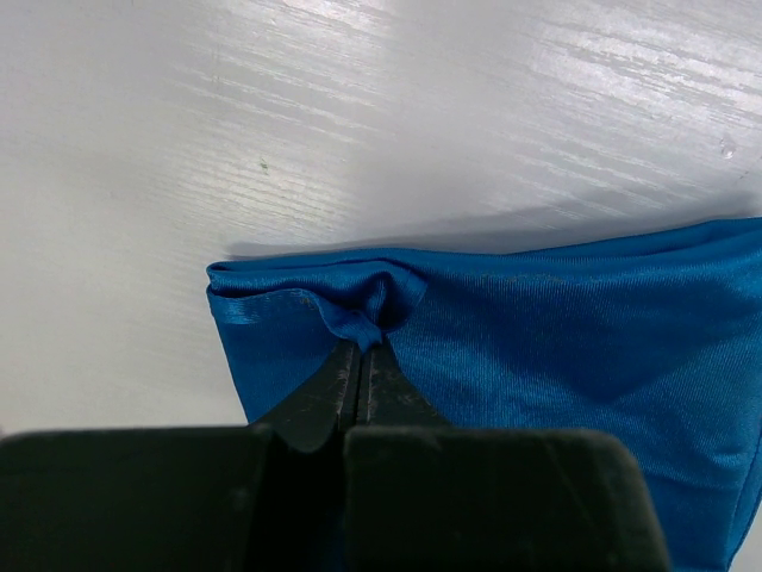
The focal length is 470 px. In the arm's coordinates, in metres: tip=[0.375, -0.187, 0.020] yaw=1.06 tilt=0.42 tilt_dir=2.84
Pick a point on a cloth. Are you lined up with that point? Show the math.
Cloth: at (628, 339)
Where the gripper would land: (368, 334)
Error right in the picture ≈ 0.081 m
Error up in the picture ≈ 0.004 m
Picture right, in the arm's axes = (cos(yaw), sin(yaw)) = (cos(1.06), sin(1.06)) = (0.489, 0.872)
Picture up, in the arm's axes = (-sin(yaw), cos(yaw)) = (-0.872, 0.489)
Move = error right · picture right + error up · picture up = 0.081 · (0.489, 0.872) + 0.004 · (-0.872, 0.489) = (0.036, 0.073) m
Target = tip + move = (0.375, -0.187) + (0.036, 0.073) = (0.411, -0.114) m
Length of the move = √(0.036² + 0.073²) = 0.081 m
Lined up (within 0.02 m)? 0.081 ≥ 0.02, so no
